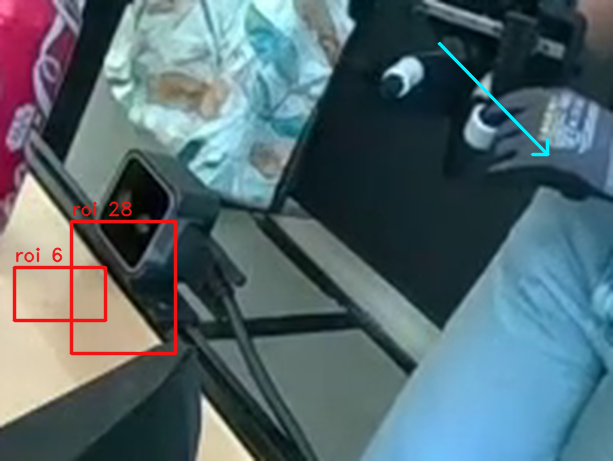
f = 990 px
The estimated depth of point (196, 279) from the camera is 0.5 m.
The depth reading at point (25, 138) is 0.4 m.
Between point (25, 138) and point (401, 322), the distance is 2.1 m.
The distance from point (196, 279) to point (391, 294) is 2.0 m.
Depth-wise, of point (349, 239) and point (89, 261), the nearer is point (89, 261).
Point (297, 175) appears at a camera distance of 2.6 m.
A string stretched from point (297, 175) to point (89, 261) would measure 2.1 m.
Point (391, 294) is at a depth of 2.5 m.
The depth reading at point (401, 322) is 2.4 m.
